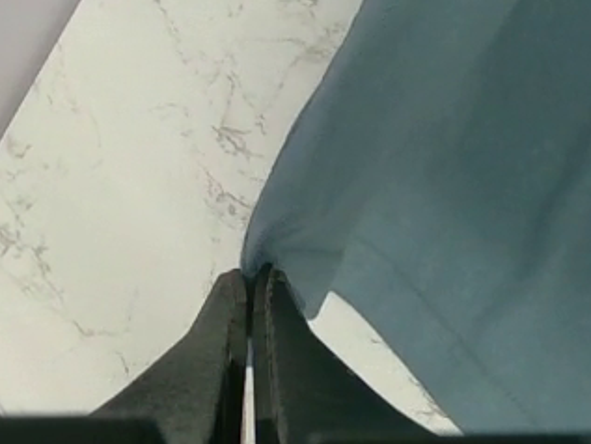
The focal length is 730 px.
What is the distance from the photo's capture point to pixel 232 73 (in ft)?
1.079

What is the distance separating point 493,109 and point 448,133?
0.019m

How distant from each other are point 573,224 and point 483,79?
6.1 centimetres

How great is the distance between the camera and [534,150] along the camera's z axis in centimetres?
26.7

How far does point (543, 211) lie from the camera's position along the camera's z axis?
268mm

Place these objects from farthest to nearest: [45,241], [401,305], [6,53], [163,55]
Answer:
[45,241], [6,53], [163,55], [401,305]

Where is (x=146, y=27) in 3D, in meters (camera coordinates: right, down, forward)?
(-0.073, -0.095, 0.351)

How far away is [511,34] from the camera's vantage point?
0.264 meters

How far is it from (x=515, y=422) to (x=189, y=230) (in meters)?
0.167

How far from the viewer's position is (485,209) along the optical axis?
279 mm

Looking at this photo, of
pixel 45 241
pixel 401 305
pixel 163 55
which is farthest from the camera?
pixel 45 241

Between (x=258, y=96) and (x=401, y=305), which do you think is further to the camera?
(x=258, y=96)

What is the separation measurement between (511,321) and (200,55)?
0.589ft

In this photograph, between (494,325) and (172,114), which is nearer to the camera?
(494,325)

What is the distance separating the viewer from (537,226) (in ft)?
0.886

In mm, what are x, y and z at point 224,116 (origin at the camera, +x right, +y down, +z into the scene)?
(-33, -48, 334)

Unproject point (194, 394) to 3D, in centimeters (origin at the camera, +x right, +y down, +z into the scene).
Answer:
(-1.2, 2.0, 8.6)

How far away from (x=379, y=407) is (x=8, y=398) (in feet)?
1.328

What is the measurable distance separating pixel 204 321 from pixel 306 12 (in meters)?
0.220

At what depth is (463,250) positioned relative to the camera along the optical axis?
0.935 ft

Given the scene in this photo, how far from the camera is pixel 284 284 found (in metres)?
0.136

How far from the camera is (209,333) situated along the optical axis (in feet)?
0.355

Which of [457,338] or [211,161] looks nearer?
[457,338]
